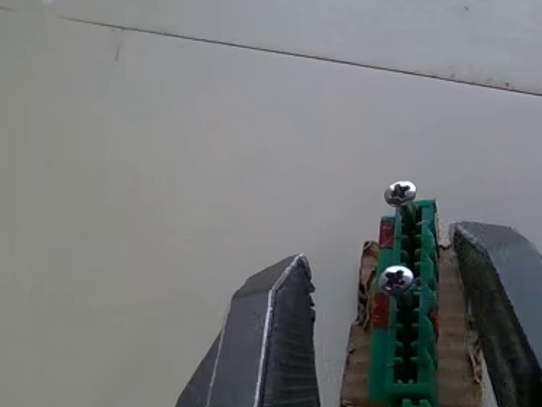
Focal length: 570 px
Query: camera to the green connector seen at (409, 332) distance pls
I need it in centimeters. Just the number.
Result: 9.6
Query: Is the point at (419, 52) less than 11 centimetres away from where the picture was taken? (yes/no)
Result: No.
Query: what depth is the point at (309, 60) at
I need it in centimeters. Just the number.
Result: 16.6
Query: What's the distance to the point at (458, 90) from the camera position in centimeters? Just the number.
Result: 15.0
